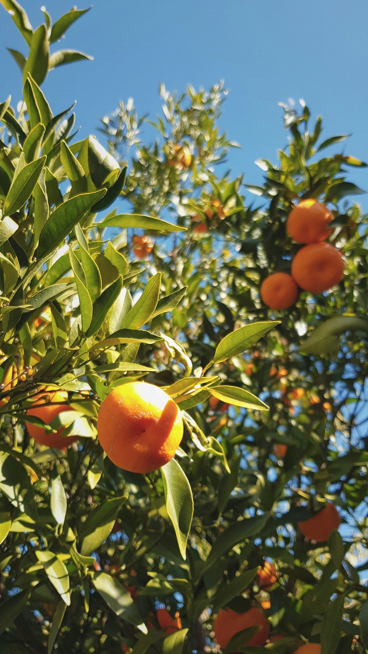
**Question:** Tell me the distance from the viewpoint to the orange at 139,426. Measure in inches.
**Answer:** 17.8in

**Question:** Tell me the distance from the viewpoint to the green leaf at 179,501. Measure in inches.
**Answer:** 18.9in

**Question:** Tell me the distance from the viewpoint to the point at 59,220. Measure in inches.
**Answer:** 17.0in

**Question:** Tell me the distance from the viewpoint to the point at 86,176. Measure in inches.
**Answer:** 20.6in

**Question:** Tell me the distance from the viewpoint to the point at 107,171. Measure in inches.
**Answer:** 20.6in

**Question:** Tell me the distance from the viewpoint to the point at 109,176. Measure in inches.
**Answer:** 20.2in

